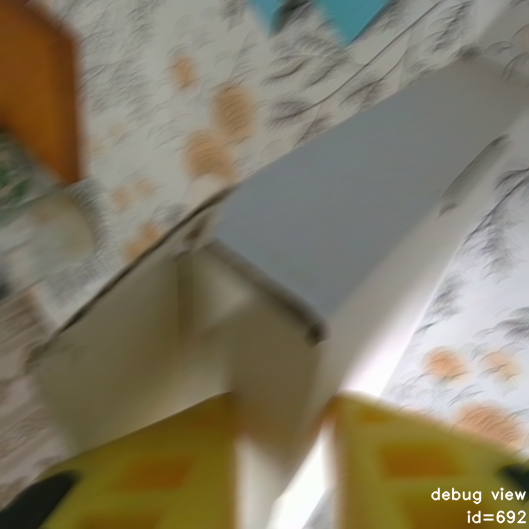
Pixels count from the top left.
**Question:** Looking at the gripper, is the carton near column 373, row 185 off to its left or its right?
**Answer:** right

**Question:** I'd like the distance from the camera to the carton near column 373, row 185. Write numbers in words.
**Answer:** nine centimetres

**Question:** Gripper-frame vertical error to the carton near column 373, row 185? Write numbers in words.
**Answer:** four centimetres up

